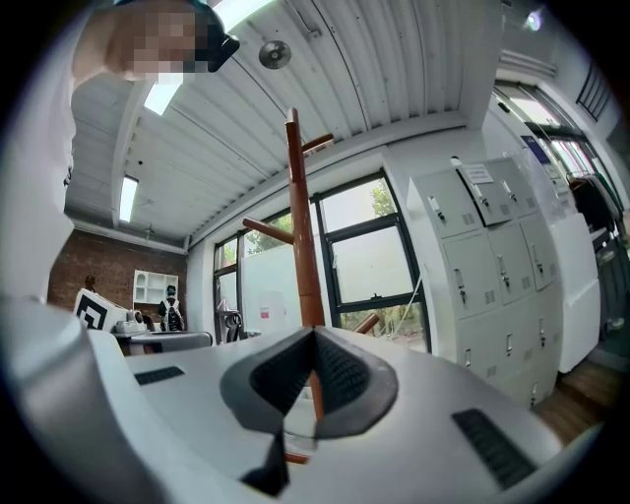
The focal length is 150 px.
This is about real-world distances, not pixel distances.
distance from pixel (346, 309) to pixel (388, 165) is roughly 1.62 metres
The picture puts pixel (238, 226) at a depth of 2.58 metres.
Looking at pixel (425, 266) and pixel (346, 309), what sits nearer the lens is pixel (425, 266).
Along the optical axis, pixel (388, 165) is offset behind pixel (257, 223) by 1.15 metres.
A straight line from pixel (238, 226) to pixel (257, 223) would be 2.76 metres long.
From where the picture was taken, pixel (324, 153) is about 1.64 metres away.
